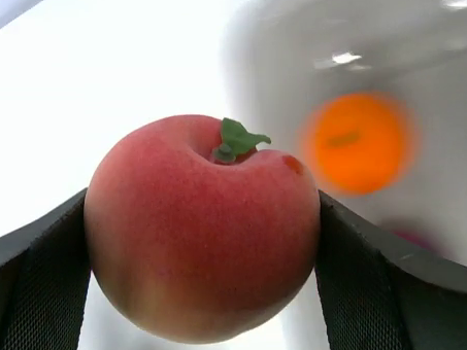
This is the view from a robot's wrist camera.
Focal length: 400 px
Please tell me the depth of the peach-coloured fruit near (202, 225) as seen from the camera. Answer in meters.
0.095 meters

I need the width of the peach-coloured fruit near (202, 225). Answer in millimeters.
65 millimeters

